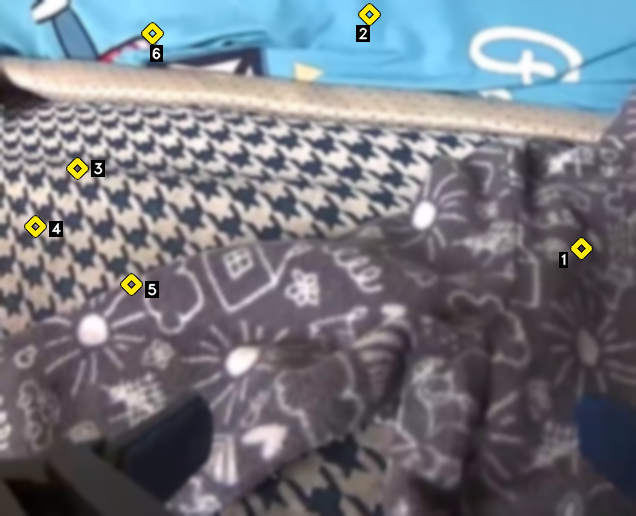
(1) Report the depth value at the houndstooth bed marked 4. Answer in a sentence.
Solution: The houndstooth bed marked 4 sits 32.6 centimeters from the camera.
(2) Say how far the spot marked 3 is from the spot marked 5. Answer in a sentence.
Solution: The direct distance between the spot marked 3 and the spot marked 5 works out to 13.3 centimeters.
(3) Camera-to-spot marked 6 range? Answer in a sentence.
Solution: Relative to the camera, the spot marked 6 sits at a depth of 44.2 centimeters.
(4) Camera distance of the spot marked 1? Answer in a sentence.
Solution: In this image, the depth of the spot marked 1 is roughly 24.8 centimeters.
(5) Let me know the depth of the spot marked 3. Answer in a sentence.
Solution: The spot marked 3 has a depth from the camera of 35.7 centimeters.
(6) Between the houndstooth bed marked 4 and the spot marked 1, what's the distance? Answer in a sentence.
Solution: The spot marked 1 lies at a distance from the houndstooth bed marked 4 of about 30.1 centimeters.
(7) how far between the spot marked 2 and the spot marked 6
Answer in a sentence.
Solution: The distance from the spot marked 2 to the spot marked 6 is 18.0 centimeters.
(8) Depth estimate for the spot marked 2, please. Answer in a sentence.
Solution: The distance between the lens and the spot marked 2 is 38.7 centimeters.
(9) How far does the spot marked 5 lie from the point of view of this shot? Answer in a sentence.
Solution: Relative to the camera, the spot marked 5 sits at a depth of 26.7 centimeters.
